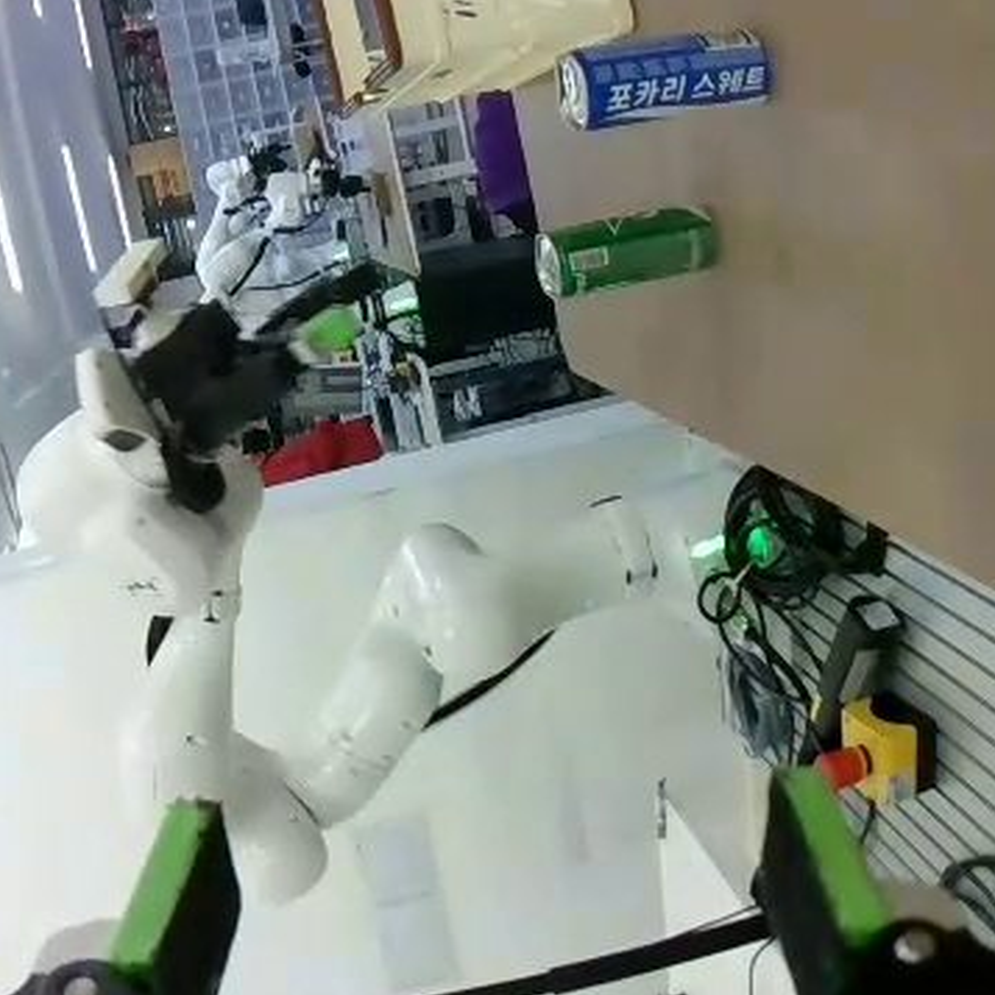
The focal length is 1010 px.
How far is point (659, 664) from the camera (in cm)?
221.2
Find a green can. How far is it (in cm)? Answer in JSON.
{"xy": [608, 255], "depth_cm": 71.0}
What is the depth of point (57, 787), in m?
2.066
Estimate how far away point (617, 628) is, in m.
2.168
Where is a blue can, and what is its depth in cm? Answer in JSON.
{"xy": [622, 82], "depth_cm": 55.4}
